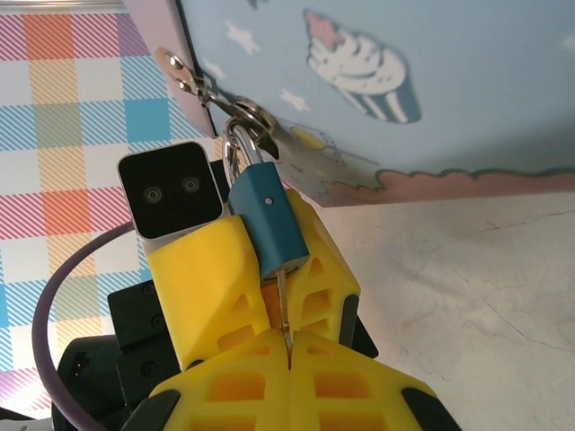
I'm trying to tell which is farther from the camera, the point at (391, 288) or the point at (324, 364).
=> The point at (391, 288) is further away.
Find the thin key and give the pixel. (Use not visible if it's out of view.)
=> (284, 305)
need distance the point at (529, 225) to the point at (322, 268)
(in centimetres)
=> About 10.6cm apart.
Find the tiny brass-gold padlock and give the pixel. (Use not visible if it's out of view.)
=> not visible
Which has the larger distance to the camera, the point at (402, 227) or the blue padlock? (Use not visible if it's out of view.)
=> The farther one is the point at (402, 227).
